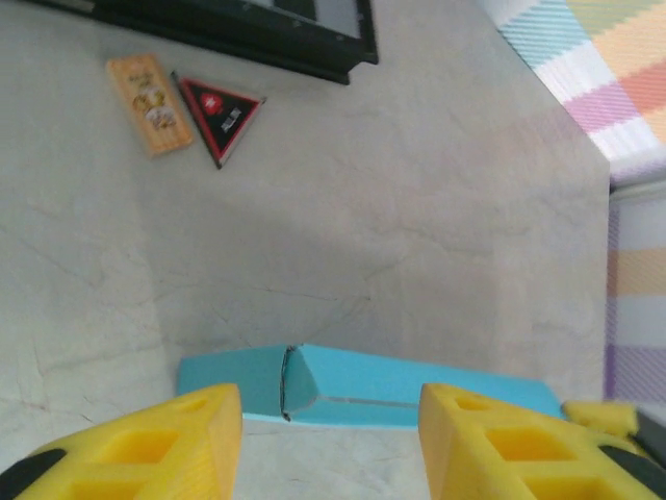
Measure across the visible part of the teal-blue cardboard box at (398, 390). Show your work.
Actual size ≈ 23.7 cm
Opposite edges: (178, 375), (558, 401)
Size in pixels = √((558 − 178)² + (401 − 375)²) = 381 px
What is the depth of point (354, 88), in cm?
37.7
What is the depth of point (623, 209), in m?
0.76
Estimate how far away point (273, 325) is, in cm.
29.7
